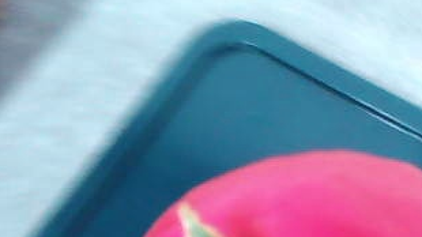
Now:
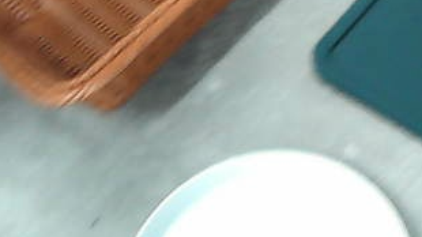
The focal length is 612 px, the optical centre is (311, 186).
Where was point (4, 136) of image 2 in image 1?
out of view
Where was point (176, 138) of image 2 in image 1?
out of view
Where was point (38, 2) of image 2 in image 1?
out of view
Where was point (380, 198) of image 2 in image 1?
out of view
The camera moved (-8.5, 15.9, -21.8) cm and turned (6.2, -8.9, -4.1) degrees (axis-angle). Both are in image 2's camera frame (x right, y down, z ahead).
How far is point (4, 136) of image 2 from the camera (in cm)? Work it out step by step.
In image 1: out of view, so can't triangulate
Depth ≈ 48.9 cm
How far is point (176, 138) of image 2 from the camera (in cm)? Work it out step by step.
In image 1: out of view, so can't triangulate
Depth ≈ 46.1 cm
